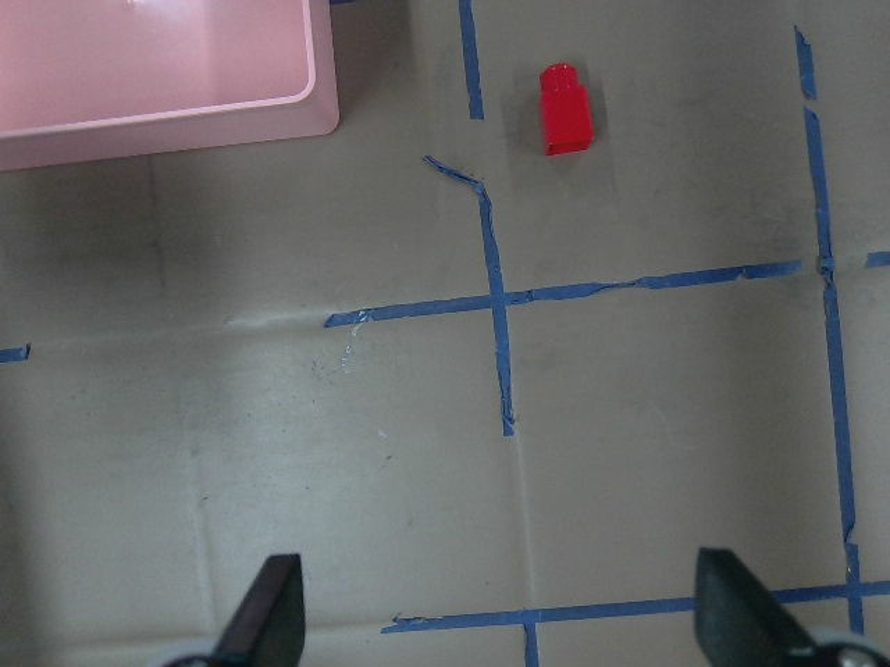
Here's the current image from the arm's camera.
**Question:** what's the side-to-side gap from the fingers to the red block at (566, 111)
a: 68 millimetres left b: 68 millimetres right
**Answer:** b: 68 millimetres right

**Question:** The red block at (566, 111) is how far from the camera?
a: 443 millimetres b: 864 millimetres
**Answer:** a: 443 millimetres

